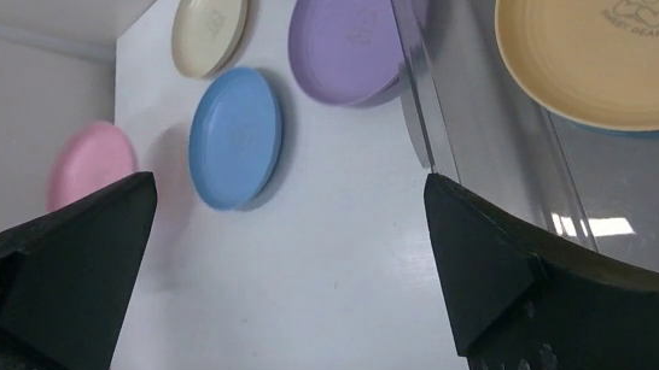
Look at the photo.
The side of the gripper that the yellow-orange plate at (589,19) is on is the right.
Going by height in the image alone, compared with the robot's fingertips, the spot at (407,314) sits lower.
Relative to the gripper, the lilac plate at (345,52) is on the right.
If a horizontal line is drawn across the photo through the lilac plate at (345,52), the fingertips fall below it.
